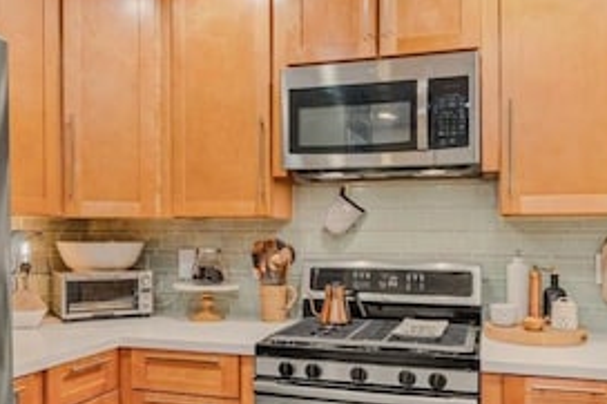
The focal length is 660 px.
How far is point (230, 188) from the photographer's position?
9.11 ft

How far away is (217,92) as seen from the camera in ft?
9.26

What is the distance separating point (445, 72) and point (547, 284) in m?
0.92

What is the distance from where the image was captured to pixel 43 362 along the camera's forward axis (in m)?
2.03

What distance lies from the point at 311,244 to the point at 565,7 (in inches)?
53.3

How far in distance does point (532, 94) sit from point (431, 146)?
0.39 m

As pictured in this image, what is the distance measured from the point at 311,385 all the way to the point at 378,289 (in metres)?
0.66

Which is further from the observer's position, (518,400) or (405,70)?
(405,70)

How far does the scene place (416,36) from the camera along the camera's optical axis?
2.57m

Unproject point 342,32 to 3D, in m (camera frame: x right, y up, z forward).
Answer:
(0.16, 0.65, 2.66)

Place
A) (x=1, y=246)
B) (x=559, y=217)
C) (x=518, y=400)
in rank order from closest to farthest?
(x=1, y=246), (x=518, y=400), (x=559, y=217)

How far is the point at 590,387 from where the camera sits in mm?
1960

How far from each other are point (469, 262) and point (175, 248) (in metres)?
1.37

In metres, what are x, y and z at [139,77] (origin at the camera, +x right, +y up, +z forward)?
(-0.69, 0.52, 2.88)

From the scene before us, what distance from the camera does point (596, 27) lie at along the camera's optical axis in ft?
7.79

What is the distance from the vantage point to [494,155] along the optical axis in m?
2.46

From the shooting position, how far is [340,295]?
8.65ft

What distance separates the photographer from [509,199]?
95.4 inches

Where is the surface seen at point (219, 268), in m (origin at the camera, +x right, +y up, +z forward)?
(-0.38, -0.32, 3.00)

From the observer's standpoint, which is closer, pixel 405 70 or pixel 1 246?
pixel 1 246

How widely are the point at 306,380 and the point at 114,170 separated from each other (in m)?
1.24

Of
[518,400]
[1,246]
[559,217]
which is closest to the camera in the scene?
[1,246]

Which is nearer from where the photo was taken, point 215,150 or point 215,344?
point 215,344
